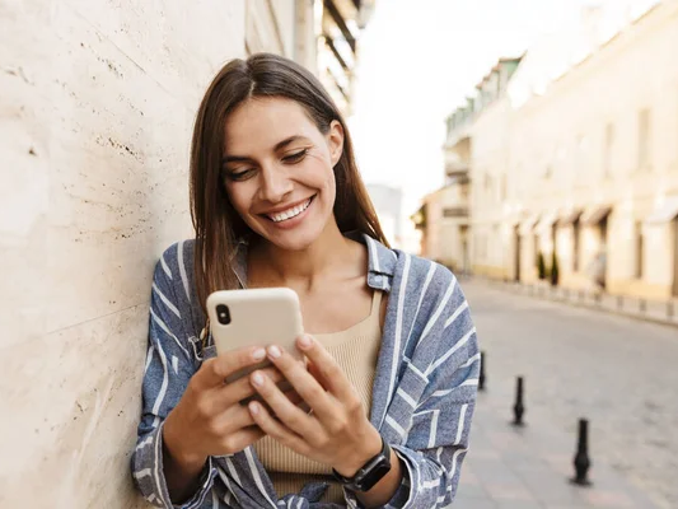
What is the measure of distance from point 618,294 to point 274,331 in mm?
23440

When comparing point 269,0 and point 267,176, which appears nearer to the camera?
point 267,176

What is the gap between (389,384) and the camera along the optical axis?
1.61m

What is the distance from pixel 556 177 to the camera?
2857cm

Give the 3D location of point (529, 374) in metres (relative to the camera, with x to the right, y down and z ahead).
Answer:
(2.78, 1.75, 9.53)

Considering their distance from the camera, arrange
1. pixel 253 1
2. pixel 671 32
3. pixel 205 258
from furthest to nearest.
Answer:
pixel 671 32 > pixel 253 1 > pixel 205 258

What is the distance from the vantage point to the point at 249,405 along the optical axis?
1249mm

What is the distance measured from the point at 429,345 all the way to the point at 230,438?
579 millimetres

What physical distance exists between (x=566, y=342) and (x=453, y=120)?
1604 inches

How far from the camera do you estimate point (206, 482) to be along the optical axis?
1.54m

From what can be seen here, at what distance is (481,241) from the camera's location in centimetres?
4145

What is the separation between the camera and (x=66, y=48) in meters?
1.18

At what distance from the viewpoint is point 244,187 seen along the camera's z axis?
62.6 inches

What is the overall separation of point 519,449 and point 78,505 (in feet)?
17.1

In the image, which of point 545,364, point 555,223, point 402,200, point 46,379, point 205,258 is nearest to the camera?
point 46,379

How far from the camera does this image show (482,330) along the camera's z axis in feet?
48.9

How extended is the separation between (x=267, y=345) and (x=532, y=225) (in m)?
31.1

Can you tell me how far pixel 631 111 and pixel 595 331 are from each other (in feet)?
34.1

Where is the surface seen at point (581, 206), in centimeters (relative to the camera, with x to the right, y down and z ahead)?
(959, -188, 2583)

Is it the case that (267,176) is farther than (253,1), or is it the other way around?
(253,1)

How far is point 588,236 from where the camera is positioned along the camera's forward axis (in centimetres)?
2481

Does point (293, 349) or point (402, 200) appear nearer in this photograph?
point (293, 349)

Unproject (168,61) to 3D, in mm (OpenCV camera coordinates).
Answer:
(-496, -561, 1885)
